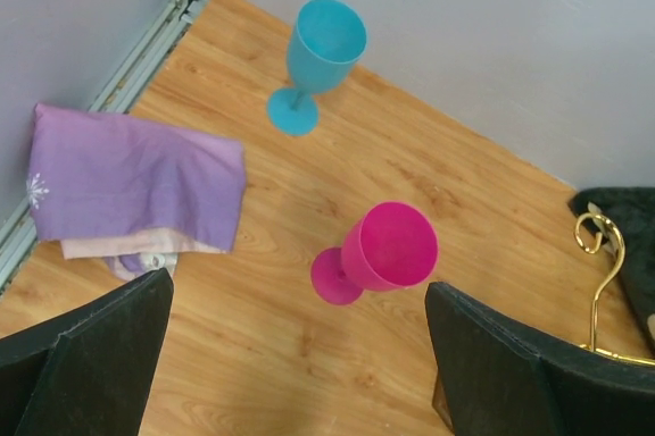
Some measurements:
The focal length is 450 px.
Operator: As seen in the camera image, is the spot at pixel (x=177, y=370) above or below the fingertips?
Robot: In the camera image, the spot at pixel (x=177, y=370) is below the fingertips.
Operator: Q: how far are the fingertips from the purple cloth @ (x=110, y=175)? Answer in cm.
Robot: It measures 40.3 cm.
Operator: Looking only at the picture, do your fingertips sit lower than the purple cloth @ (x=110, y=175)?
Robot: Yes.
